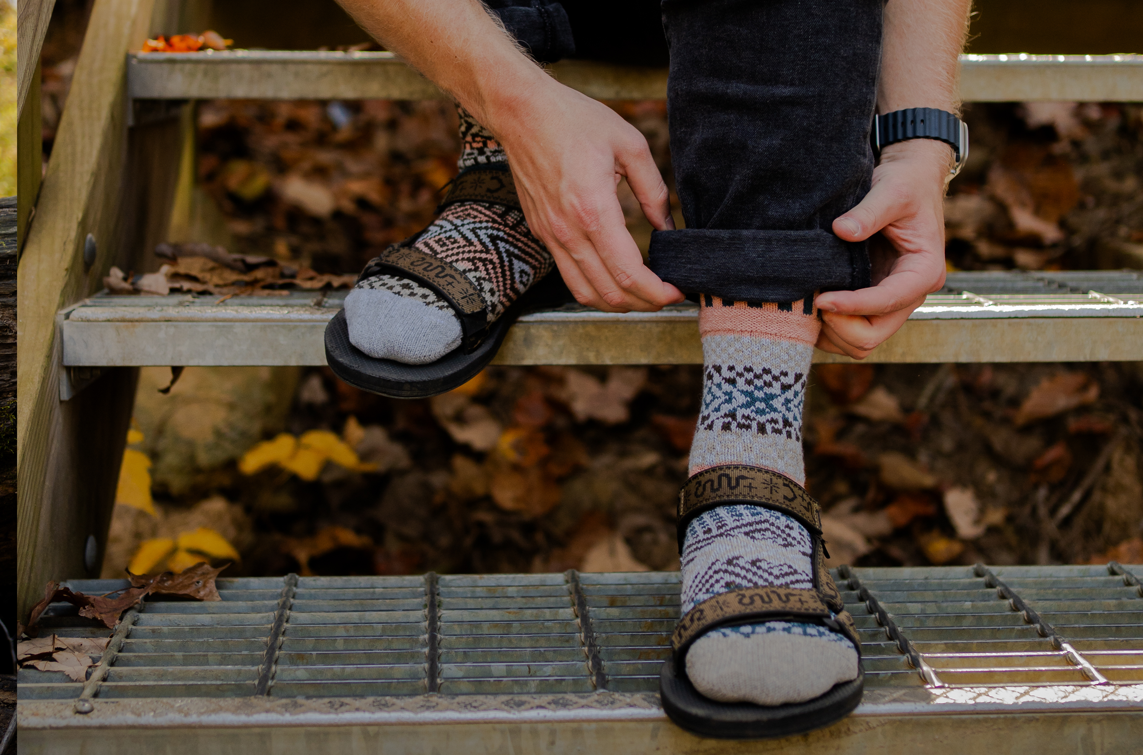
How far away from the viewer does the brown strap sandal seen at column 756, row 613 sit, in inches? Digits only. 24.8
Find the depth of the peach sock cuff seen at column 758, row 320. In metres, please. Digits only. 0.701
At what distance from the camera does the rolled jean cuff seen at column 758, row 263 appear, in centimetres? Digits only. 68.7
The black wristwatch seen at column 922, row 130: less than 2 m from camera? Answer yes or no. Yes.
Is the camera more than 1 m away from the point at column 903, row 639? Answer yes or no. No.
